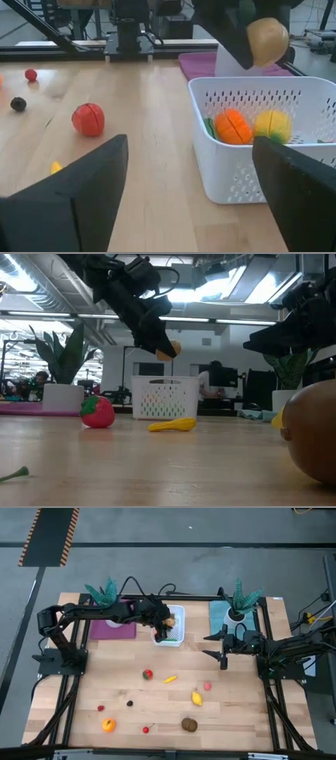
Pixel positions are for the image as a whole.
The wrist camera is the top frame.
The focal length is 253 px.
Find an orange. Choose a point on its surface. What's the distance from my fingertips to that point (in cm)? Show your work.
Where the fingertips would meet: pixel (190, 153), depth ≈ 10.9 cm
Orange: pixel (234, 126), depth ≈ 31.9 cm
Ahead = object depth − fingertip depth = 31.9 − 10.9 = 21.0 cm
Right of the fingertips ≈ 7.6 cm
Down from the fingertips ≈ 0.2 cm
Straight-line distance = √(ahead² + right² + down²) = √(21.0² + 7.6² + 0.2²) = 22.3 cm
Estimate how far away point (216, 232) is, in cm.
24.2
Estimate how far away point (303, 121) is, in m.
0.372
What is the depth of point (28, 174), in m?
0.304
